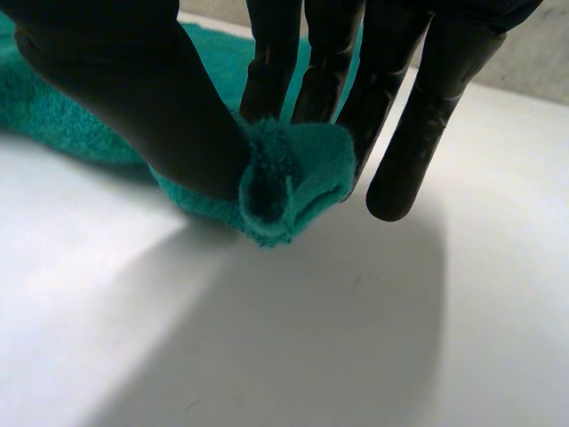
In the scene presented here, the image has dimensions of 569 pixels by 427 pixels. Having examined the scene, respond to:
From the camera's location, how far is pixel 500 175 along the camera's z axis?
329 millimetres

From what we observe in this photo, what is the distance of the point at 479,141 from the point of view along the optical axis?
1.250ft

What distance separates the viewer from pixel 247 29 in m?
0.634

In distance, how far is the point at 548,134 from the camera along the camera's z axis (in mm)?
416
